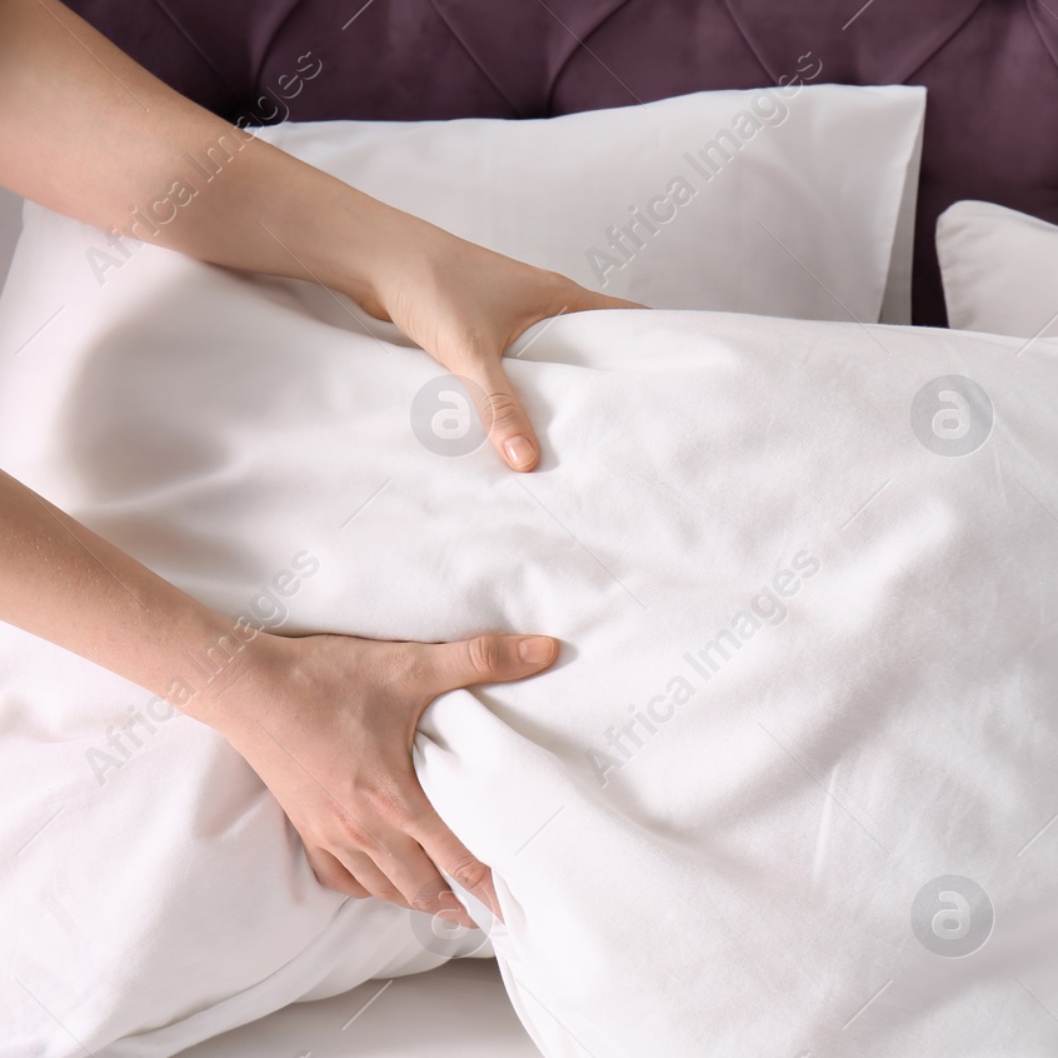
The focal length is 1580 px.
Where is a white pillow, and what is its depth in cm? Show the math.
Position in the image: (669, 193)
Endpoints: (111, 246), (909, 210)
Size in pixels = √((909 − 111)² + (246 − 210)²) = 799 px
Physical size ≈ 48.0 cm
Distance = focal length × physical size ÷ size in pixels = 1580 × 48.0 ÷ 799 = 94.9 cm
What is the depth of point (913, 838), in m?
0.699
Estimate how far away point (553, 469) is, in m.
0.754
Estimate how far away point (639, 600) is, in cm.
73.3
